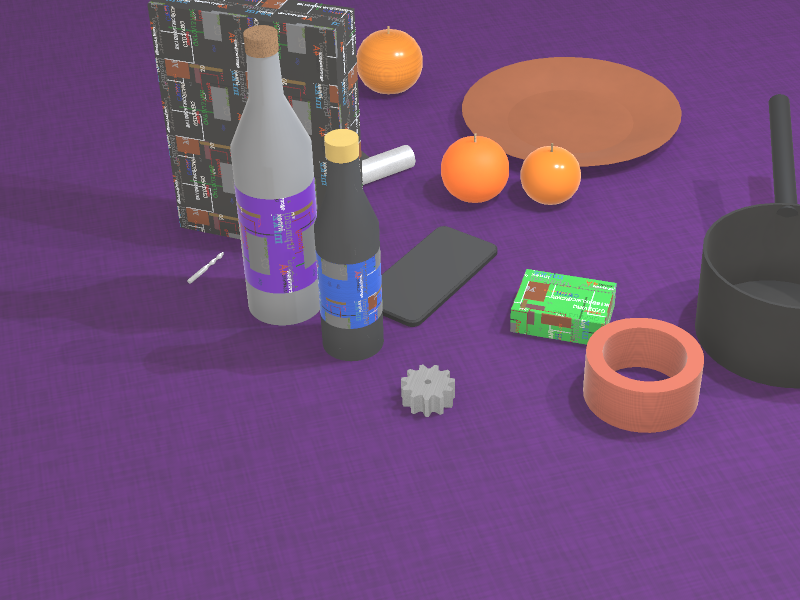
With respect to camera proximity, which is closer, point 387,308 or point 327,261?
point 327,261

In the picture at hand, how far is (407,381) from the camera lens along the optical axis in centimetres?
126.3

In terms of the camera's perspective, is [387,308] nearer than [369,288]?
No

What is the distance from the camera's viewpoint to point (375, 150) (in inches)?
63.98

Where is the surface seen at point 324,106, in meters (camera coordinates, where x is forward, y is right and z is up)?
(1.342, -0.074, 0.189)

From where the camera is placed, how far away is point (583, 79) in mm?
1730

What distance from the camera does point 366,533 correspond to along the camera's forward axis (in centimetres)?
114.4

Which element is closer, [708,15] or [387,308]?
[387,308]

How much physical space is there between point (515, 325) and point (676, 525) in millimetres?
283

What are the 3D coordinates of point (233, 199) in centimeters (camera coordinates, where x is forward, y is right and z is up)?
(145.5, -17.6, 10.7)

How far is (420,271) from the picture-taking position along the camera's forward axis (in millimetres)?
1418

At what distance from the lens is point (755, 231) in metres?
1.362

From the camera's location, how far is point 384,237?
1.483m

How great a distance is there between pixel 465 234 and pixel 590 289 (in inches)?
6.95

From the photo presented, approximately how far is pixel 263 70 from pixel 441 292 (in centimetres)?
30.7

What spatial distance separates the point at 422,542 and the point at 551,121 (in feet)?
2.267

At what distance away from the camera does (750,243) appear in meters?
1.369
